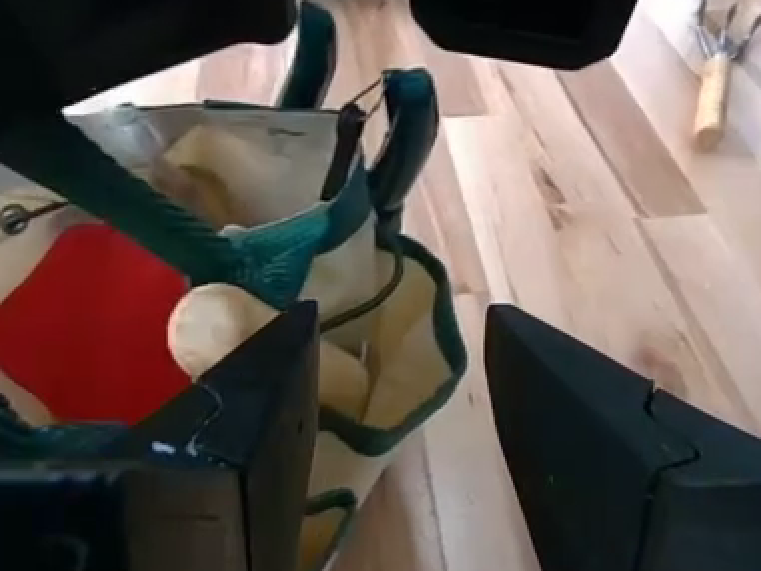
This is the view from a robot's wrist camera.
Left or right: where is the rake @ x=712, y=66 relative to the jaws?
right
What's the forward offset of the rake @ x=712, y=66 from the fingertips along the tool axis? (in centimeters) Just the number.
35.8
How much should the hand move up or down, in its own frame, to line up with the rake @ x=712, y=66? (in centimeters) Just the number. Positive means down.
-1.1
